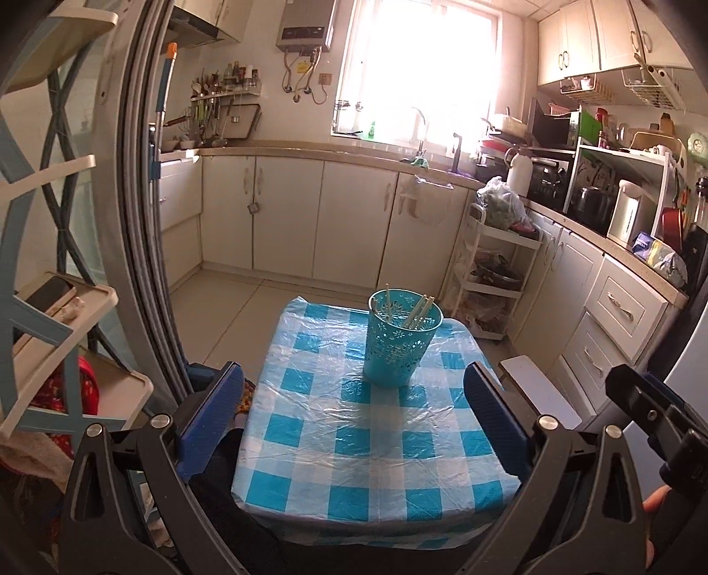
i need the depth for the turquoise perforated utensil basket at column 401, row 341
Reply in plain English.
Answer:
Its depth is about 0.44 meters.
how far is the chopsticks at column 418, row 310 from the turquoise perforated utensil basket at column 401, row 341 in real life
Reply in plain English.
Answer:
It's about 0.09 meters.
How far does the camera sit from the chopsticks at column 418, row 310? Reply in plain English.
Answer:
Approximately 0.50 meters.
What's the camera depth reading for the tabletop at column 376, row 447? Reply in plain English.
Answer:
About 0.38 meters from the camera.
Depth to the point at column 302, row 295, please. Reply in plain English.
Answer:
1.54 meters.
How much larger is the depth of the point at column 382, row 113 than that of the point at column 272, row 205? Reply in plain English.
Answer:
0.23 meters.
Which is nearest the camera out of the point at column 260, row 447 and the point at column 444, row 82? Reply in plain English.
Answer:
The point at column 260, row 447 is nearer the lens.
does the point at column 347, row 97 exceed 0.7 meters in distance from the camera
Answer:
Yes.
